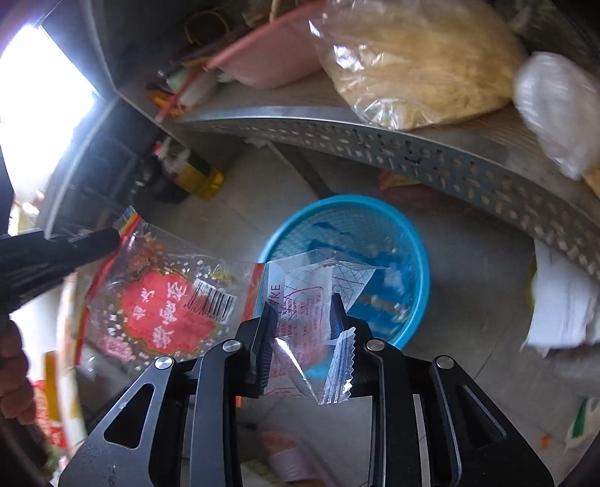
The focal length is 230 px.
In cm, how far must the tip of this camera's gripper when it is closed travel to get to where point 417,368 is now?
7.2

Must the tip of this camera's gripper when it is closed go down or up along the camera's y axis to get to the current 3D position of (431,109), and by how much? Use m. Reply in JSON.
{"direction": "up", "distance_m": 0.137}

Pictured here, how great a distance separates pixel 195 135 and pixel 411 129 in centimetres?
92.5

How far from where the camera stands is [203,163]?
87.1cm

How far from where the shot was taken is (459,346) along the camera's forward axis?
341 millimetres

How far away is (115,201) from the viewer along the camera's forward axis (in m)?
1.08

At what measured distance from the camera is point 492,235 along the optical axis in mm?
366

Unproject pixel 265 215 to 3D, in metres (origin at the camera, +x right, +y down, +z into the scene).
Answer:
(-0.133, -0.103, 0.734)

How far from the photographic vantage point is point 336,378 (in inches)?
2.90

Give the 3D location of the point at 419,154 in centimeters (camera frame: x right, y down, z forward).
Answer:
(9.1, -7.5, 16.0)

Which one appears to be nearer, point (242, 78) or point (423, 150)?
point (423, 150)

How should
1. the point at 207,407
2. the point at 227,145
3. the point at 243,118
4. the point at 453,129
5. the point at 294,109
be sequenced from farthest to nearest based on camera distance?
the point at 227,145 → the point at 243,118 → the point at 294,109 → the point at 453,129 → the point at 207,407

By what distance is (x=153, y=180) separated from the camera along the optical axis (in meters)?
0.93

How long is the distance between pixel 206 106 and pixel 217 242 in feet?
1.59

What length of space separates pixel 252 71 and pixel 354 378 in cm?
34.8

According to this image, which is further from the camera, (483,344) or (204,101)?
(204,101)

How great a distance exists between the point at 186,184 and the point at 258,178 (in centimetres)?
35.2

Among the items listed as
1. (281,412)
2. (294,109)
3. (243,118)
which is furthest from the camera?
(281,412)

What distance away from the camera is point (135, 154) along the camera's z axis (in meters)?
1.01

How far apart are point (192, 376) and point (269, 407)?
1.791 feet

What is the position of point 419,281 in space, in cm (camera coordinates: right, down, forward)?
(12.7, 3.8, 23.7)

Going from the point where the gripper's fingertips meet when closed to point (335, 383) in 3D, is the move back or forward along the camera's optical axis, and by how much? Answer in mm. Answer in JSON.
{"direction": "back", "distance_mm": 56}

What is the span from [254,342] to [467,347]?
1.438 ft

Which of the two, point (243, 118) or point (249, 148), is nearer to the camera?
point (243, 118)

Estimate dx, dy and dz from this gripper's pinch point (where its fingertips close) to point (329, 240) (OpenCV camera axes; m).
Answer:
(0.038, -0.048, 0.275)

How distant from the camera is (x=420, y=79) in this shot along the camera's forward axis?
123 millimetres

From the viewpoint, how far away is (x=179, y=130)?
2.427ft
